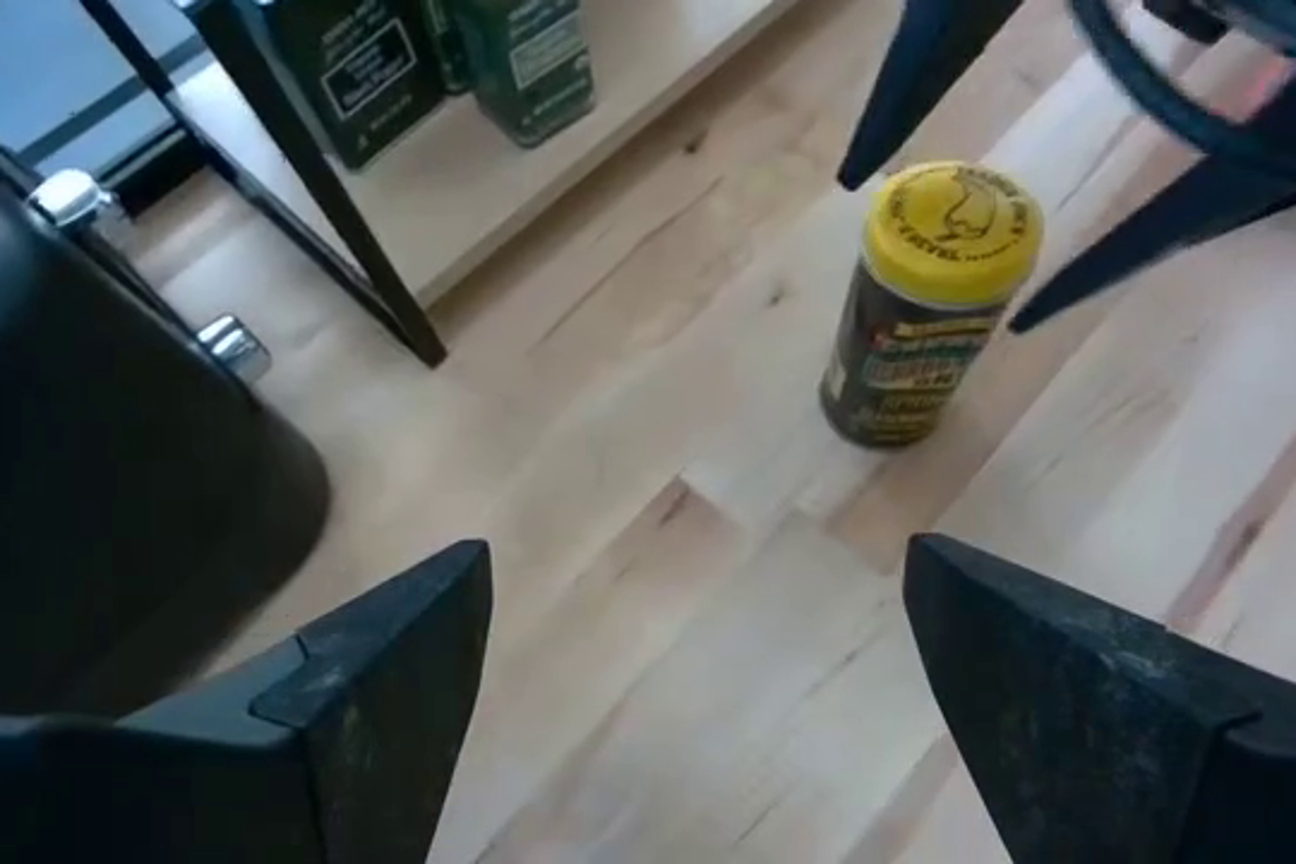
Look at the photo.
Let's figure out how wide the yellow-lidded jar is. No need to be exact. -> 44 millimeters
